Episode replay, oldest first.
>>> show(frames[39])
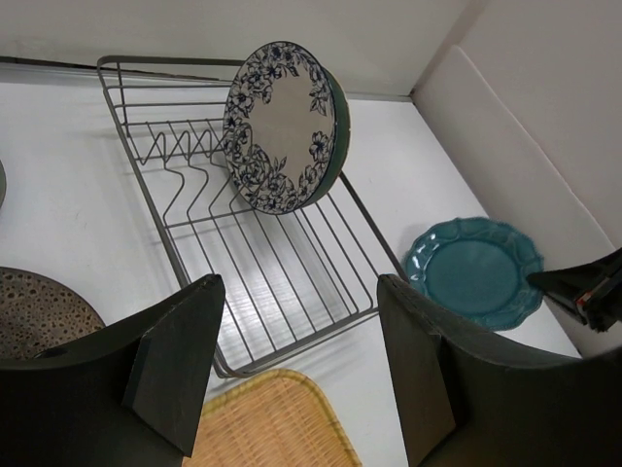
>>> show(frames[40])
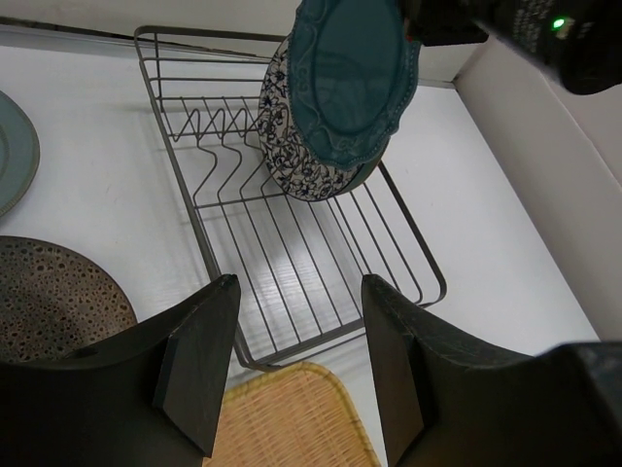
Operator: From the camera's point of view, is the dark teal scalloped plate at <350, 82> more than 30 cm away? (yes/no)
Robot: Yes
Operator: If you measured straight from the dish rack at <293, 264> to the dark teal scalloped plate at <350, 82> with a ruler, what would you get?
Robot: About 22.9 cm
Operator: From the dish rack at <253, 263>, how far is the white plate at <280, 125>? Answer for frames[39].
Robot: About 18.3 cm
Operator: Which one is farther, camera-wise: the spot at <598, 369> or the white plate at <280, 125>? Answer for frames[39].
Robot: The white plate at <280, 125>
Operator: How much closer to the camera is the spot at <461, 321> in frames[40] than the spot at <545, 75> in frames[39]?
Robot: 15.7 cm
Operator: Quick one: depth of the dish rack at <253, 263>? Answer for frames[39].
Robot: About 51.2 cm
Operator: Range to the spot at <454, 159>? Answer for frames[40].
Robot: About 75.0 cm
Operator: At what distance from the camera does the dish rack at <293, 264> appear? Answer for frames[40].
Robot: About 49.3 cm
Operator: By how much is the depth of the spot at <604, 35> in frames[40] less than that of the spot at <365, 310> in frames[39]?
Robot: 35.0 cm
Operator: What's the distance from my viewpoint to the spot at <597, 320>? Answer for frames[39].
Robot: About 46.0 cm
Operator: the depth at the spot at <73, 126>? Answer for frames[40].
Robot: About 45.6 cm
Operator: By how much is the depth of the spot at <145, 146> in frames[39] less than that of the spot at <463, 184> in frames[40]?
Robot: 19.1 cm
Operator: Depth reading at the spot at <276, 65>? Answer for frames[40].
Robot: About 50.3 cm
